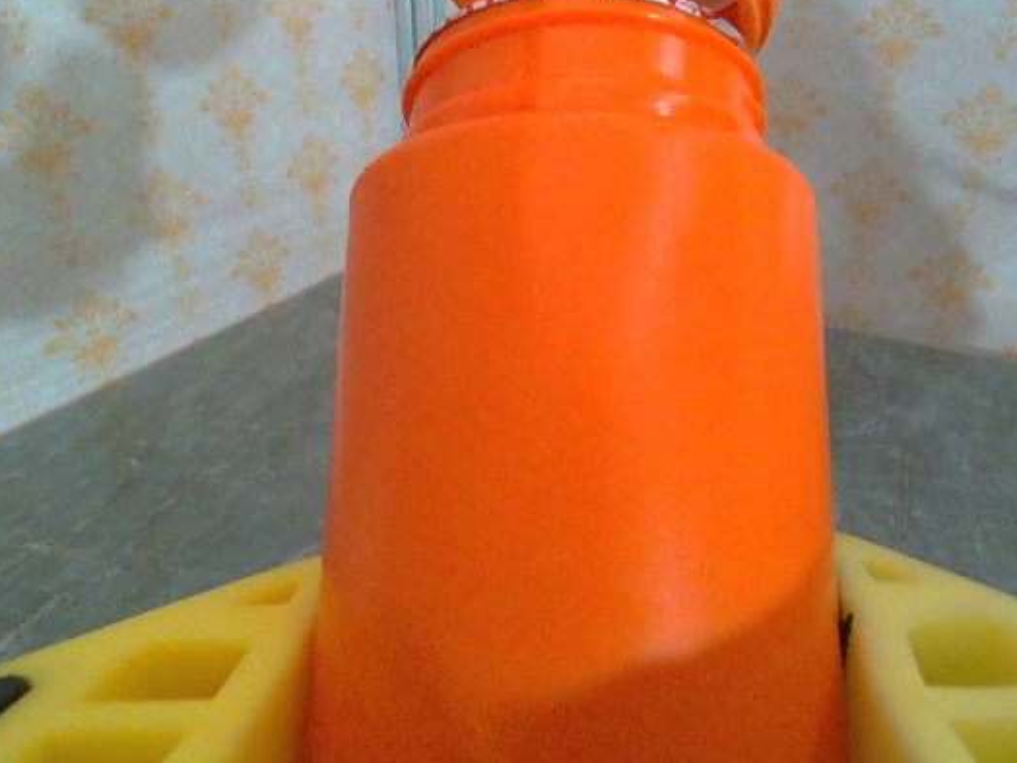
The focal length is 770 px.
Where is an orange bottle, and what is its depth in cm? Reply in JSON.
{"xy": [579, 538], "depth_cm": 5.7}
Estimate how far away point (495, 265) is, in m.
0.061
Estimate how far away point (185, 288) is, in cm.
54.1
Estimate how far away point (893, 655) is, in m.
0.061
